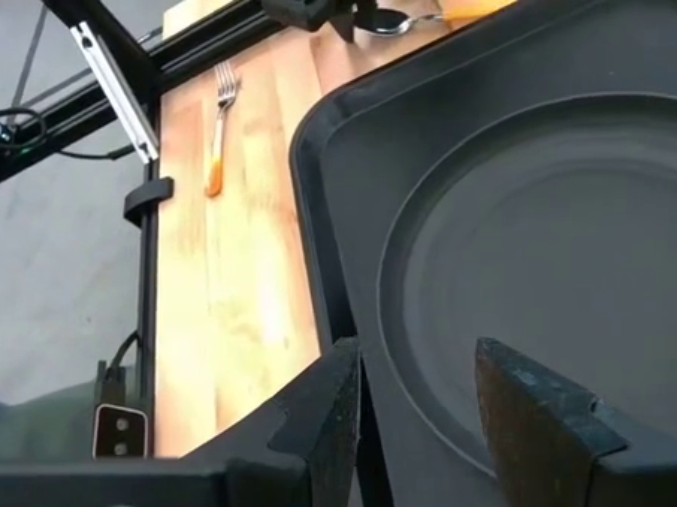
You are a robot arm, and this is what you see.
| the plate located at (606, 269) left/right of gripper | Right |
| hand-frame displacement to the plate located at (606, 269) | Right: 12.7 centimetres, down: 4.6 centimetres, forward: 17.9 centimetres |
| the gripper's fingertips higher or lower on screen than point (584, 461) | Higher |
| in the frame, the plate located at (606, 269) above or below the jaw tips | Above |
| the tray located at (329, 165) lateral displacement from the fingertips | Left: 5.4 centimetres |
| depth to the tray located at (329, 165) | 42.4 centimetres |
